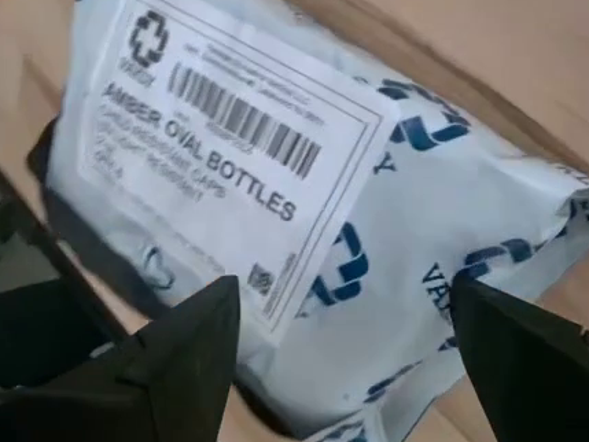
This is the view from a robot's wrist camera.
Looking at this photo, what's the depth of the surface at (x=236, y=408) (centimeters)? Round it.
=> 23 cm or so.
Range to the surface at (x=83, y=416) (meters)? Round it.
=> It's about 0.04 m away.
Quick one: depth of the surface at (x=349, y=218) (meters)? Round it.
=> About 0.11 m.
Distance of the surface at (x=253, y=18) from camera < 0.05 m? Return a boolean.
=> false
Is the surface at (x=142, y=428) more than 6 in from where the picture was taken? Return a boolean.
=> false
